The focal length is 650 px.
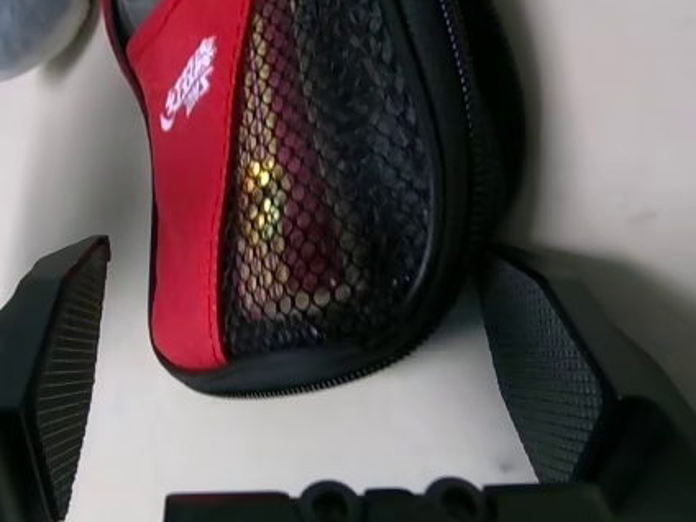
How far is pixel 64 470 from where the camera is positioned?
0.092 meters

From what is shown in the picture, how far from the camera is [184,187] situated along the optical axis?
0.184 meters

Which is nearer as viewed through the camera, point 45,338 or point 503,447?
point 45,338

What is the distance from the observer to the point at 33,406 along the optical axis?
0.258 feet

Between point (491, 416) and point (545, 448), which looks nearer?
point (545, 448)

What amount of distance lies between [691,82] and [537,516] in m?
0.091

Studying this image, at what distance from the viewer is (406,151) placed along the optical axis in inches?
5.18

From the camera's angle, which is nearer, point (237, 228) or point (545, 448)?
point (545, 448)

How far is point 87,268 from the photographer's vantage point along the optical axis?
0.363 ft

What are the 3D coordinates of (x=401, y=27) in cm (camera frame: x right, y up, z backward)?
(1.1, 4.7, -12.9)

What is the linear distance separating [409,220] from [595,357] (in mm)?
50

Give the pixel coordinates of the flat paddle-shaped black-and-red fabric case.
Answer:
[196,155]

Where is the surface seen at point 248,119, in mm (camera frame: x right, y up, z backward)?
(-26, 37, -164)

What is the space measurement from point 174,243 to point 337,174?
0.066 metres

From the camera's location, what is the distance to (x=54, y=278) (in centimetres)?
10.0

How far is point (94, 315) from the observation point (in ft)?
0.375

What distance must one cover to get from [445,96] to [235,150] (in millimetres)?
63

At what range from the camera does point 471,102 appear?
128 mm
